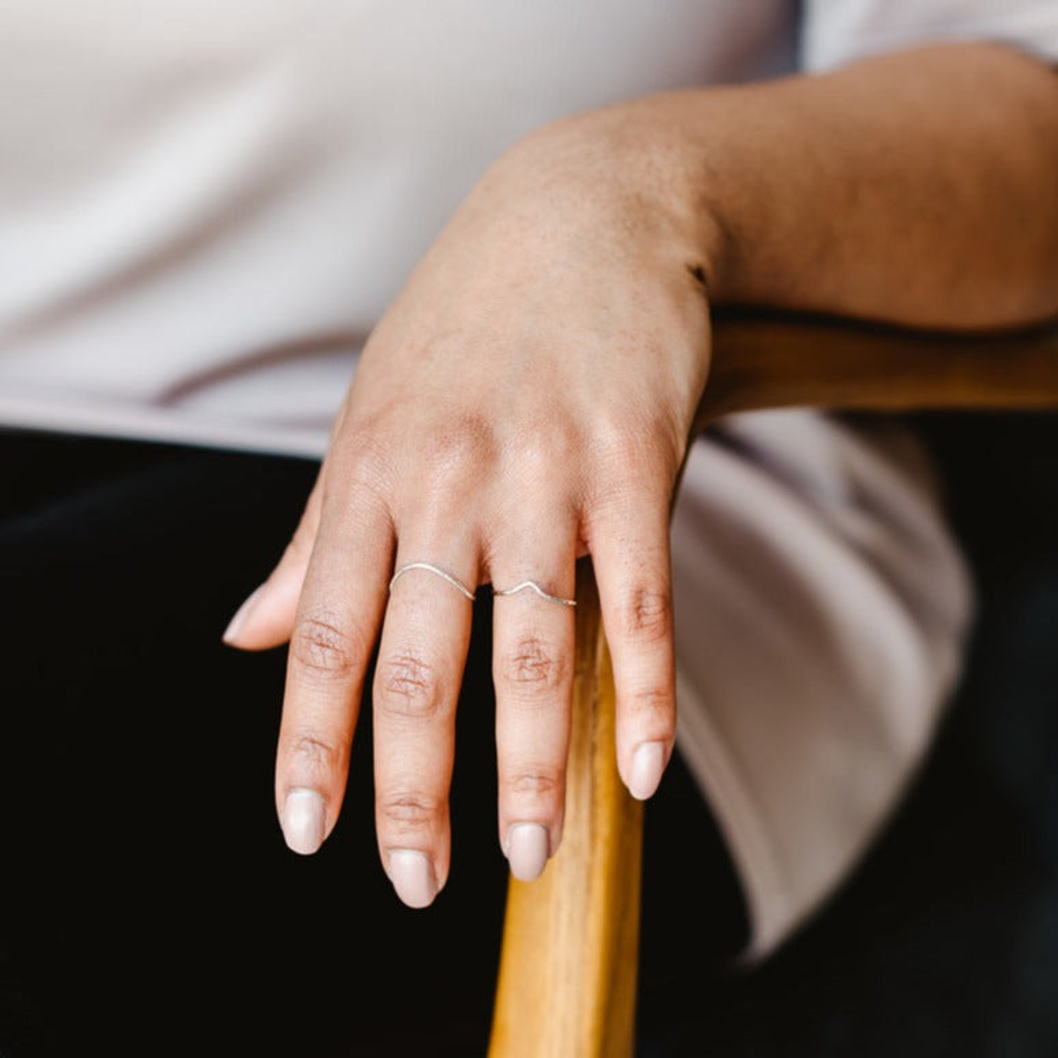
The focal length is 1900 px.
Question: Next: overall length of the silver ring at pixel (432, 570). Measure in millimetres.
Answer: I'd say 17 millimetres.

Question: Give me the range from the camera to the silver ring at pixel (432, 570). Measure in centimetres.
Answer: It's about 40.3 centimetres away.

